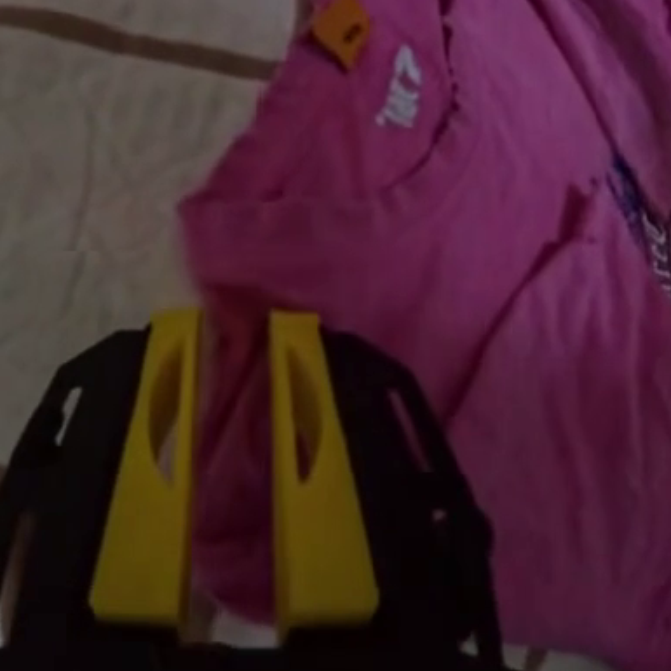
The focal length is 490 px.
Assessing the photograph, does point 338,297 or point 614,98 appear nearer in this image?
point 338,297

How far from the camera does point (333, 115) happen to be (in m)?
0.207

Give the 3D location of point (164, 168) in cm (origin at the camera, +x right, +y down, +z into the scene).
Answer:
(-6.8, -6.9, 18.4)

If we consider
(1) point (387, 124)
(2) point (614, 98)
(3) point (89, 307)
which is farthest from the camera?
(2) point (614, 98)

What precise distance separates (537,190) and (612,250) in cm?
6.0

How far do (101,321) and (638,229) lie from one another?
318mm

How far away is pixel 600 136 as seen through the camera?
28.9cm

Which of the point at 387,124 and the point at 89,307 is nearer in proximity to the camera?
the point at 89,307

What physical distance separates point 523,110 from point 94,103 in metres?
0.233

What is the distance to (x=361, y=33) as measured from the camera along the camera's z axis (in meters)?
0.210

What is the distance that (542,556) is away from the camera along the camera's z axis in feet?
0.754

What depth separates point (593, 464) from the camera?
0.249 m

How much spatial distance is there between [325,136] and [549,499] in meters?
0.205

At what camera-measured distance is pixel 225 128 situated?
0.196 m

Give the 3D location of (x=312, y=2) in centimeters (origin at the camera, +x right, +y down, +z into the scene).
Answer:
(-0.3, -16.9, 21.8)

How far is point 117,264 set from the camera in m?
0.174

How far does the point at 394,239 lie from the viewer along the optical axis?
8.56 inches

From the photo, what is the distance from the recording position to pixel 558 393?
245mm

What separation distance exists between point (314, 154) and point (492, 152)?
106mm

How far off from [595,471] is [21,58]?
0.347 metres

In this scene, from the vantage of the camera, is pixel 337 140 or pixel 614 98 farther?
pixel 614 98

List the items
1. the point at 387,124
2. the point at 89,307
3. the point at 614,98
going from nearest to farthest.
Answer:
the point at 89,307 < the point at 387,124 < the point at 614,98

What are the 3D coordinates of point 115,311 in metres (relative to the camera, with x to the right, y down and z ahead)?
(-0.083, -0.009, 0.173)
